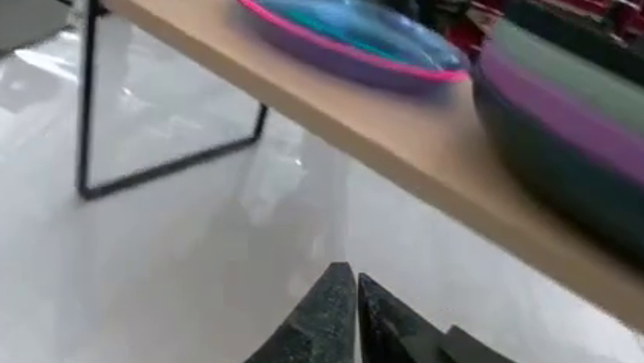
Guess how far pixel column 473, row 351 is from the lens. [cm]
6.7 cm

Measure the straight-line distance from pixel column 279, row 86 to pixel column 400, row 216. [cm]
25.4 cm

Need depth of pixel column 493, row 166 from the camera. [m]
0.218 m

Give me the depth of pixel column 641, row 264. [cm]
18.6 cm

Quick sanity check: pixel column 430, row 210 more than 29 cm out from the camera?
yes

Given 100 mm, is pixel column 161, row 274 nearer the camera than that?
no

